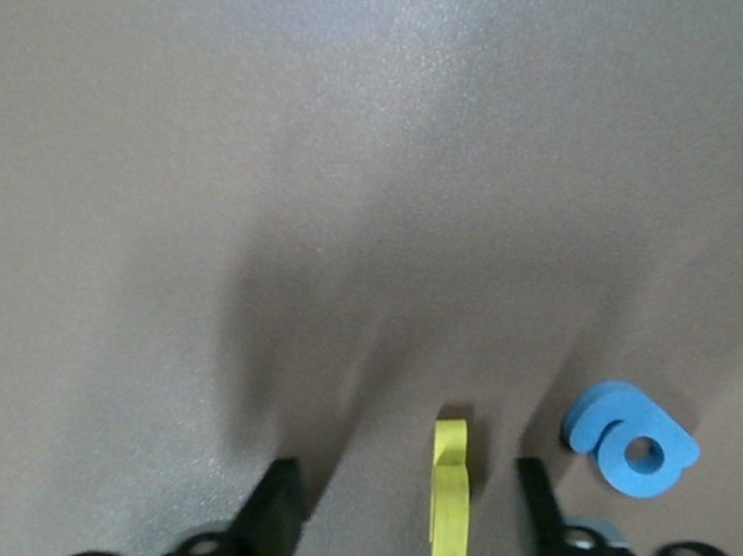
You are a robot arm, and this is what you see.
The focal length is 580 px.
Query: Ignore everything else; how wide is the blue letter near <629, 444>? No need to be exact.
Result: 0.02m
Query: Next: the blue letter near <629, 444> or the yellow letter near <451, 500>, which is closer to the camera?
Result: the yellow letter
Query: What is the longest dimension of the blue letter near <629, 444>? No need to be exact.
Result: 0.04m
